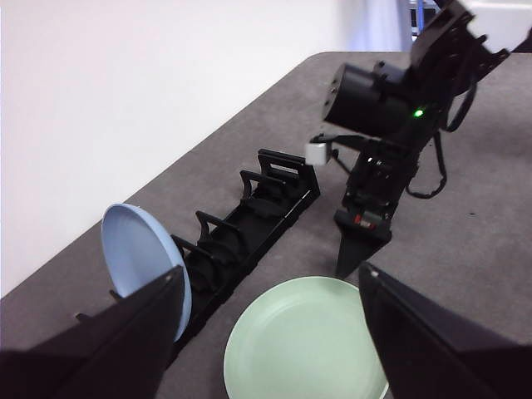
The gap from the gripper tips to the pale green plate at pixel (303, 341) is around 369 millimeters.
